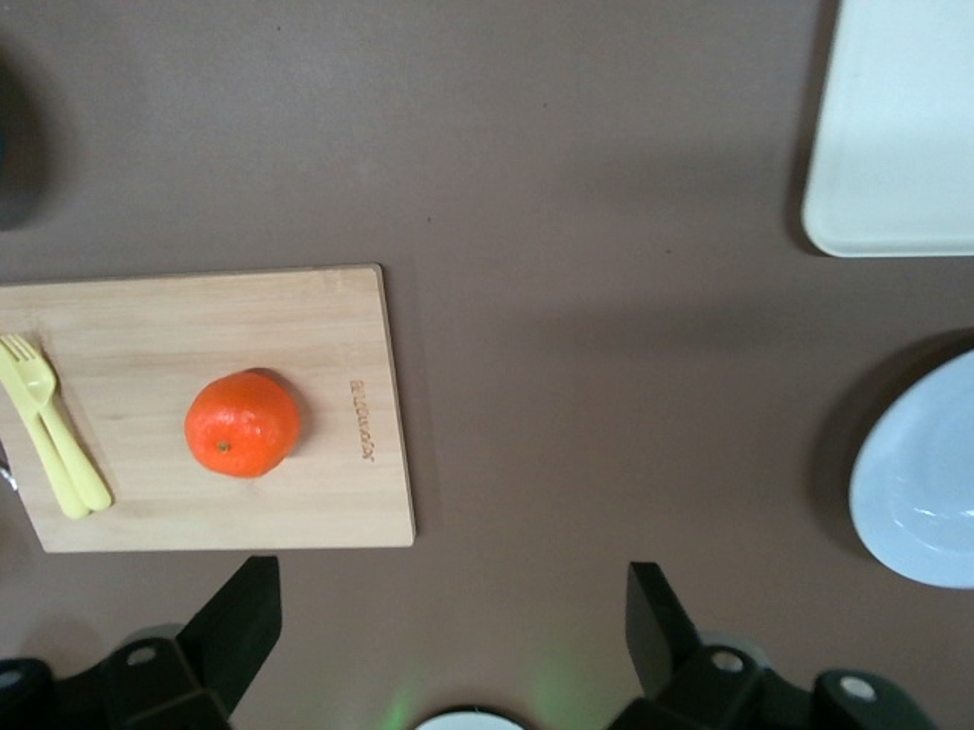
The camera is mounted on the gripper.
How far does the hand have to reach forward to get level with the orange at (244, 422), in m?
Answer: 0.236m
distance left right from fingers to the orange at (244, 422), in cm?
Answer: left 15.8cm
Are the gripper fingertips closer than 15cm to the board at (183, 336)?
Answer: nope
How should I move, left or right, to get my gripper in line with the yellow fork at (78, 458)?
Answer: left
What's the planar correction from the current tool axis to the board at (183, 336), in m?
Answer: left 0.218m, then up 0.064m
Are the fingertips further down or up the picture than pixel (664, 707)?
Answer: up
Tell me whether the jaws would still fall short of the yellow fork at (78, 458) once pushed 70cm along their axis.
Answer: nope
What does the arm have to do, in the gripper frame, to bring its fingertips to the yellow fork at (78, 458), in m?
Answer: left 0.322m, then down 0.034m, then forward 0.302m
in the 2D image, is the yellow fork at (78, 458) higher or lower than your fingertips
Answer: higher
